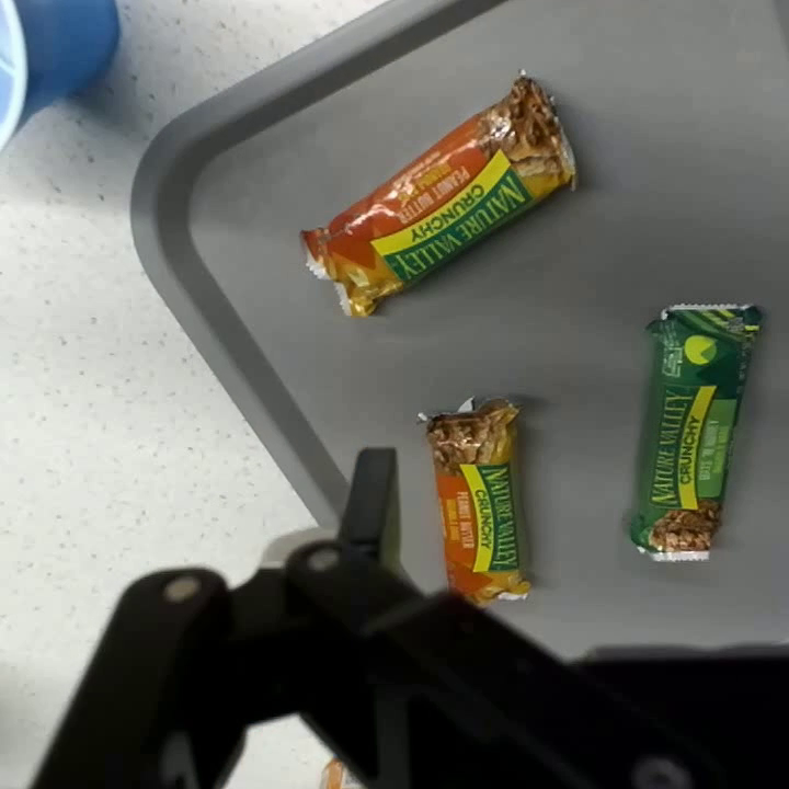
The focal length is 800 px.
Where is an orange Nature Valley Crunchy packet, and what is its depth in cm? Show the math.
Location: (496, 166)
Edge pixels: (334, 282), (558, 121)
Size in pixels = √((558 - 334)² + (282 - 121)²) = 276 px
Physical size ≈ 11.6 cm
Distance = focal length · physical size / size in pixels = 800 · 11.6 / 276 = 33.6 cm
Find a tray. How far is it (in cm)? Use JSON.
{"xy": [731, 204], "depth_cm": 35.3}
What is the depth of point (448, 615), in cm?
9.3
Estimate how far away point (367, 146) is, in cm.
34.4
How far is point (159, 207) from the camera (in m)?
0.345
